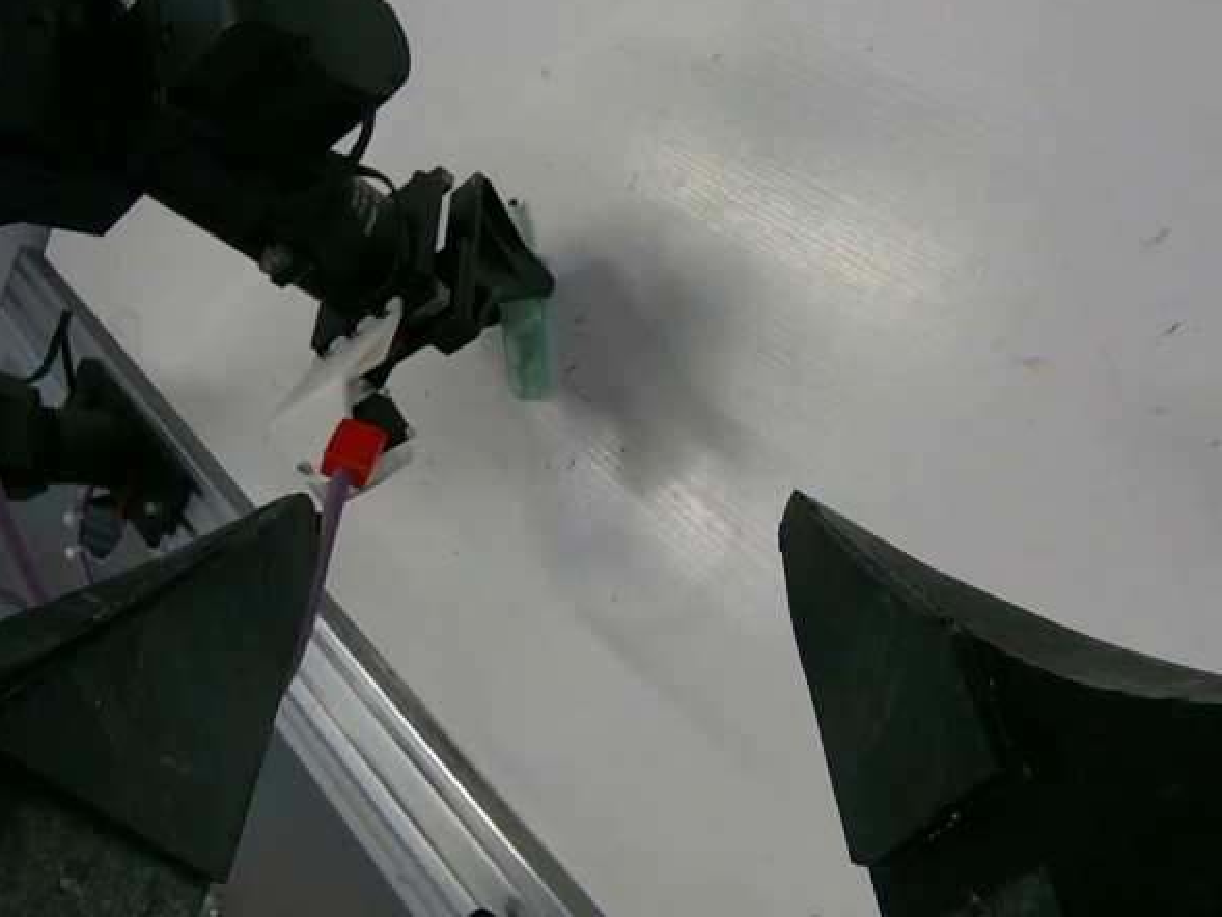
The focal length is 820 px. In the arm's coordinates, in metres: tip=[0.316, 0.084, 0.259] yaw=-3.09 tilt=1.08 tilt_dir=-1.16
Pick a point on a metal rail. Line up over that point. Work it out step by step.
Metal rail: pixel (413, 793)
Where the gripper would land: (877, 504)
Error right in the image ≈ -0.275 m
Error up in the image ≈ -0.177 m
Image right, in the arm's axes = (cos(yaw), sin(yaw)) = (cos(-3.09), sin(-3.09)) = (-0.999, -0.052)
Image up, in the arm's axes = (-sin(yaw), cos(yaw)) = (0.052, -0.999)
Move = error right * image right + error up * image up = -0.275 * (-0.999, -0.052) + (-0.177) * (0.052, -0.999) = (0.266, 0.191) m
New position = tip + move = (0.316, 0.084) + (0.266, 0.191) = (0.582, 0.275) m
Distance to move = sqrt(0.266^2 + 0.191^2) = 0.327 m
Lined up already (within 0.02 m)? 0.327 >= 0.02, so no
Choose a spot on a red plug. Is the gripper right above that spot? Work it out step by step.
Red plug: pixel (355, 449)
Where the gripper would land: (877, 504)
Error right in the image ≈ -0.150 m
Error up in the image ≈ 0.021 m
Image right, in the arm's axes = (cos(yaw), sin(yaw)) = (cos(-3.09), sin(-3.09)) = (-0.999, -0.052)
Image up, in the arm's axes = (-sin(yaw), cos(yaw)) = (0.052, -0.999)
Move = error right * image right + error up * image up = -0.150 * (-0.999, -0.052) + 0.021 * (0.052, -0.999) = (0.151, -0.013) m
New position = tip + move = (0.316, 0.084) + (0.151, -0.013) = (0.467, 0.071) m
Distance to move = sqrt(0.151^2 + (-0.013)^2) = 0.152 m
Lined up (within 0.02 m)? 0.152 >= 0.02, so no
